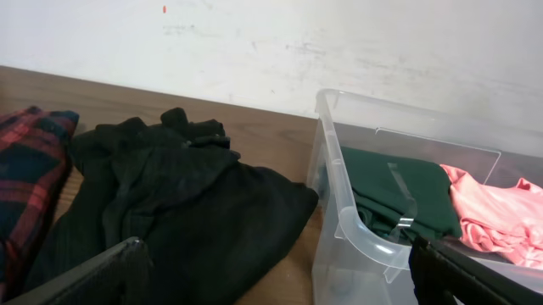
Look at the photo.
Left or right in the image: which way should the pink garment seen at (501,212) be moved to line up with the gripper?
left
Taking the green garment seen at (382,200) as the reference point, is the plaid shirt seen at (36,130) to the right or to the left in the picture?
left
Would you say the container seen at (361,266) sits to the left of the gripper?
no
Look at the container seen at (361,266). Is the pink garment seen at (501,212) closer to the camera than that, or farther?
farther
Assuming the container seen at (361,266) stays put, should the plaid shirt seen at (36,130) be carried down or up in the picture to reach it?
down
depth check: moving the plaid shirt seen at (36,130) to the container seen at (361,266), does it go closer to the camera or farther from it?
closer
